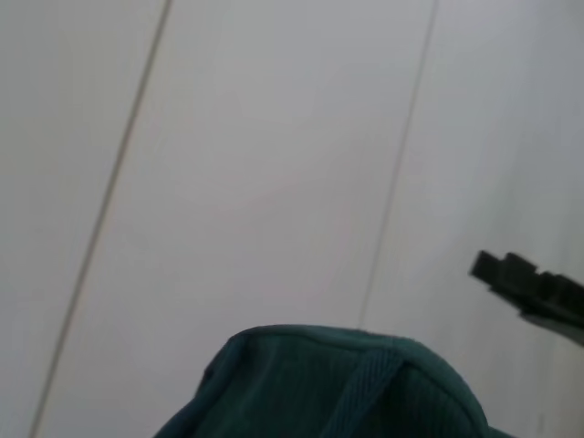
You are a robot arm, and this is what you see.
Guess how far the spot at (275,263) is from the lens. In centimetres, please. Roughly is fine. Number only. 56
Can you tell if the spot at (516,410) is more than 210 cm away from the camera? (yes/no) no
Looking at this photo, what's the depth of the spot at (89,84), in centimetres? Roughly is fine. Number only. 40
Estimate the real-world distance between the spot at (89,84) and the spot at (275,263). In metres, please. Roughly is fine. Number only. 0.25
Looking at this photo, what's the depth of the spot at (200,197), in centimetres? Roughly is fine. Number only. 48
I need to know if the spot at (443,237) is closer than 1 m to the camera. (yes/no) yes
